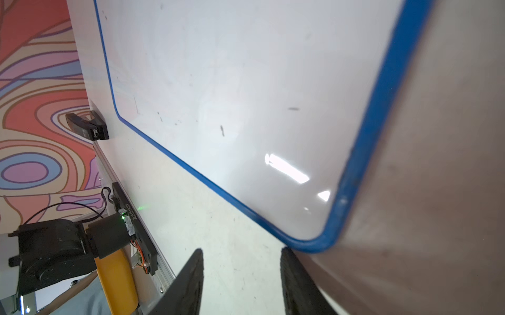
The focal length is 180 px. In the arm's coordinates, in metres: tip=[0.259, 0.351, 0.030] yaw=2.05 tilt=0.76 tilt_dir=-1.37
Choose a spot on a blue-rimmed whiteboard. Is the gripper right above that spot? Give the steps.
Blue-rimmed whiteboard: at (256, 88)
Going straight down, the gripper lands at: (268, 238)
Gap right in the picture ~ -0.004 m
Gap up in the picture ~ 0.082 m
Picture right, in the arm's axes = (cos(yaw), sin(yaw)) = (cos(2.05), sin(2.05)) = (-0.461, 0.887)
Picture up, in the arm's axes = (-sin(yaw), cos(yaw)) = (-0.887, -0.461)
Move = gap right * picture right + gap up * picture up = -0.004 * (-0.461, 0.887) + 0.082 * (-0.887, -0.461) = (-0.071, -0.041) m
Target = tip + move = (0.259, 0.351) + (-0.071, -0.041) = (0.188, 0.310) m
Length of the move = sqrt((-0.071)**2 + (-0.041)**2) = 0.082 m
Lined up (within 0.02 m)? 0.082 >= 0.02, so no
